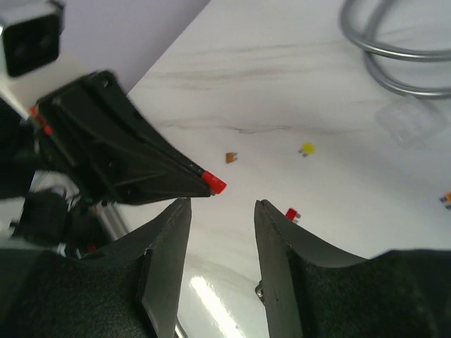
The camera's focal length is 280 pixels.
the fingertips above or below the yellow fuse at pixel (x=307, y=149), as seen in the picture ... Below.
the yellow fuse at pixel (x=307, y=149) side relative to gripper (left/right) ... Right.
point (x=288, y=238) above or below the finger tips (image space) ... Below.
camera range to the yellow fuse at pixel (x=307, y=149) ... 412 millimetres.
